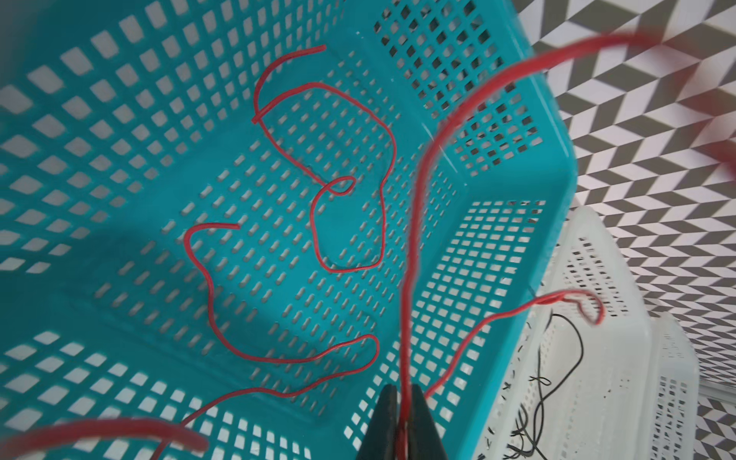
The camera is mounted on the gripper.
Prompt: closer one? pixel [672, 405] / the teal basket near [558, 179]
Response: teal basket near [558, 179]

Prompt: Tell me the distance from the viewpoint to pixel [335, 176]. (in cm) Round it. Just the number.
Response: 24

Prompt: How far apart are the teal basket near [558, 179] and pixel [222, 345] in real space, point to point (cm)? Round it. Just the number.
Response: 34

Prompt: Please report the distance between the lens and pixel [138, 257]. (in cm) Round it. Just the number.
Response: 17

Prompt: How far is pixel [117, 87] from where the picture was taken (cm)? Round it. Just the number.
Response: 13

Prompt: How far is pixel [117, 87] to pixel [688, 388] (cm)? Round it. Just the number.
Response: 90

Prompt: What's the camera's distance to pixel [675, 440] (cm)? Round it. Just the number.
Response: 49

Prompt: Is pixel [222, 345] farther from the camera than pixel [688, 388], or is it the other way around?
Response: pixel [688, 388]

